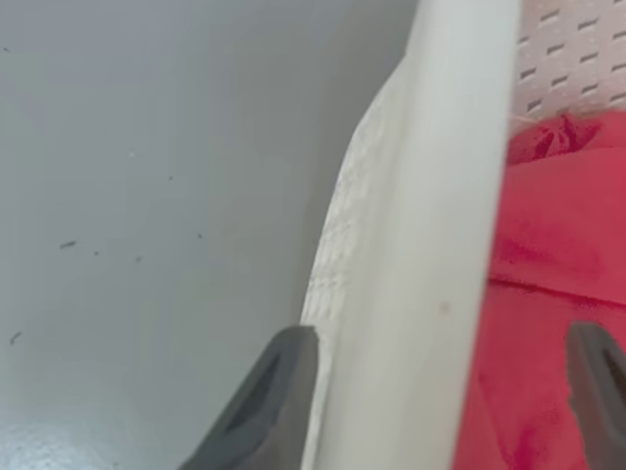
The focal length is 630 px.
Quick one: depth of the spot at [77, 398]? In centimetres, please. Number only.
21.4
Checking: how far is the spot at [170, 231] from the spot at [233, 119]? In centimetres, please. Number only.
4.4
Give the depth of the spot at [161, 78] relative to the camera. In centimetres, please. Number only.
23.9
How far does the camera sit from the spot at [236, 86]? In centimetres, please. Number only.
23.4
